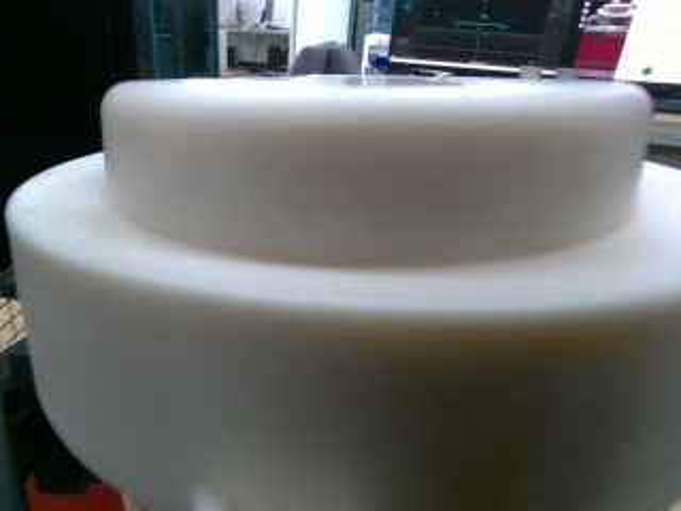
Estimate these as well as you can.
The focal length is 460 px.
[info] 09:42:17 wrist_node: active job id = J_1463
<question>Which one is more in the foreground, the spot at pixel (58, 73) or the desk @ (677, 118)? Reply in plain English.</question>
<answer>For the spot at pixel (58, 73) versus the desk @ (677, 118), closer to the camera is the spot at pixel (58, 73).</answer>
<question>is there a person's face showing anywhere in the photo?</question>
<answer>no, there's no face in view.</answer>
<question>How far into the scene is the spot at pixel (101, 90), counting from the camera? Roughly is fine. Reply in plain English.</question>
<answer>From the look of it, the spot at pixel (101, 90) is 112 cm from the camera.</answer>
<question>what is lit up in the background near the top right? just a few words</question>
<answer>computer screens</answer>
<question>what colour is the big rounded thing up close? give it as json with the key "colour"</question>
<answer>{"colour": "white"}</answer>
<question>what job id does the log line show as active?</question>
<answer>the active job id is J_1463.</answer>
